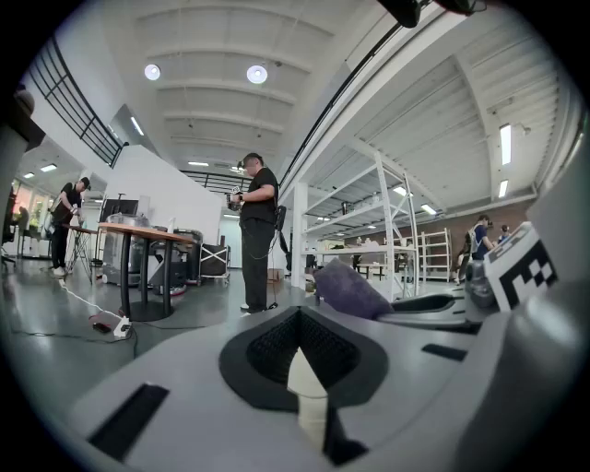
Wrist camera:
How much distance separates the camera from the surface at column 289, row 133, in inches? 184.1 in
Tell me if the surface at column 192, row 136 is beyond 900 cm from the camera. No
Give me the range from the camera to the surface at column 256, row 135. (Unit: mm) 5056 mm
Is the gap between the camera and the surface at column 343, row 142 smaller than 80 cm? No
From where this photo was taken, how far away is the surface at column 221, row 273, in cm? 237.3 cm
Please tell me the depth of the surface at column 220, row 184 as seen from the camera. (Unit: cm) 487.0 cm
